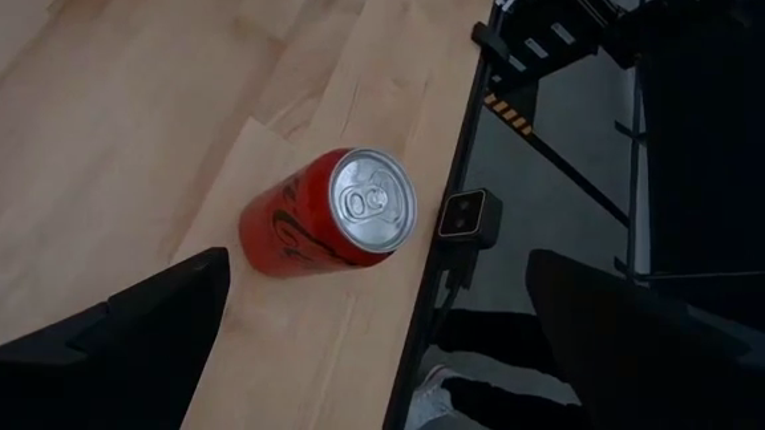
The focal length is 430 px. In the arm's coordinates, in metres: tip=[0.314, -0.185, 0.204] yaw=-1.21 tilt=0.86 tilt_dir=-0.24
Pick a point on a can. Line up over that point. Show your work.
Can: at (330, 222)
Going straight down, the gripper lands at: (181, 311)
Gap right in the picture ≈ 0.035 m
Gap up in the picture ≈ 0.037 m
Picture right, in the arm's axes = (cos(yaw), sin(yaw)) = (cos(-1.21), sin(-1.21)) = (0.353, -0.936)
Picture up, in the arm's axes = (-sin(yaw), cos(yaw)) = (0.936, 0.353)
Move = gap right · picture right + gap up · picture up = 0.035 · (0.353, -0.936) + 0.037 · (0.936, 0.353) = (0.047, -0.020) m
Target = tip + move = (0.314, -0.185) + (0.047, -0.020) = (0.361, -0.205) m
Length of the move = √(0.047² + (-0.020)²) = 0.051 m
Lined up before the move (within 0.02 m)? 0.051 ≥ 0.02, so no
